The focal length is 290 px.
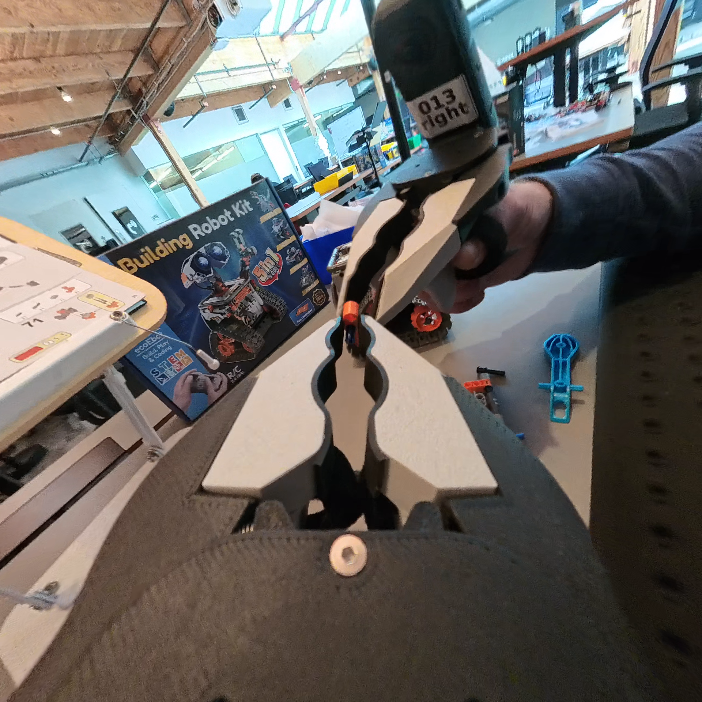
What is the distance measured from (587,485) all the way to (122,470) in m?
0.50

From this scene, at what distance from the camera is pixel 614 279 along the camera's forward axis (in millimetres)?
287

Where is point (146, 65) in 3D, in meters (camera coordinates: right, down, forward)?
(-3.078, -4.302, 4.440)

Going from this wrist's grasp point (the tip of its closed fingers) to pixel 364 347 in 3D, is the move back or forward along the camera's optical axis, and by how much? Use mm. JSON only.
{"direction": "back", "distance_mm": 28}

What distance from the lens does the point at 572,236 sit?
0.742ft

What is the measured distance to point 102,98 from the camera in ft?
15.41

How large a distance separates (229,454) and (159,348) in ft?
1.24

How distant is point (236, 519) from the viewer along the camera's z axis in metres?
0.06

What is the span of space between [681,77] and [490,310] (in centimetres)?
192.9

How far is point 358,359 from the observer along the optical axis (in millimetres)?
385

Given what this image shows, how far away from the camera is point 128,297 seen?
29.0cm

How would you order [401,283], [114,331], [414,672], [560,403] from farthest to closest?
[114,331], [560,403], [401,283], [414,672]

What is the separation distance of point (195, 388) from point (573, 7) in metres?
2.89

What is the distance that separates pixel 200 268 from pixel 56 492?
368 mm

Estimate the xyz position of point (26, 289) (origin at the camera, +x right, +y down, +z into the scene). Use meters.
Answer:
(-0.281, -0.053, 0.255)

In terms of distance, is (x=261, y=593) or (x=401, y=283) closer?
(x=261, y=593)

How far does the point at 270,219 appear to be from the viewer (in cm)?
47.0

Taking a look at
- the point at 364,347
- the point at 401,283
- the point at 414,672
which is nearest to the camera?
the point at 414,672

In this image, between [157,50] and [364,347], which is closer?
[364,347]

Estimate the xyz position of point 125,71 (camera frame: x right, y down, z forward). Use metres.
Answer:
(-3.263, -4.047, 4.264)

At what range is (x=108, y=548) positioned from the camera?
0.177 ft

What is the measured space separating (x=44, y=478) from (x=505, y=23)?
6.59m

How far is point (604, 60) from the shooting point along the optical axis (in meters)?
3.52

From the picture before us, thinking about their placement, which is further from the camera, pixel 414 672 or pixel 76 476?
pixel 76 476

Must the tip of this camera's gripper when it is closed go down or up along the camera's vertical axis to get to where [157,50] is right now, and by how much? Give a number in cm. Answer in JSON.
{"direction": "up", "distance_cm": 440.7}

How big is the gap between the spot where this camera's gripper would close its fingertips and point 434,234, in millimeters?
62

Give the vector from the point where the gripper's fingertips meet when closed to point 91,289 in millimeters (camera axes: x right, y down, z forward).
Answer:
(-247, -43, 129)
